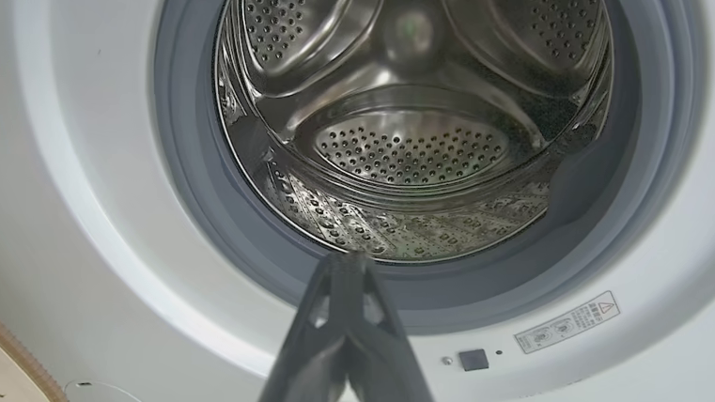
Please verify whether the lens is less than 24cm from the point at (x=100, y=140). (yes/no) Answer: No
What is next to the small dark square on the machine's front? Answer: A rectangular label with a warning triangle is next to the small dark square.
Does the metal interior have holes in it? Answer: Yes, the metal interior has many small holes.
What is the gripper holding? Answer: The gripper doesn't appear to be holding anything.
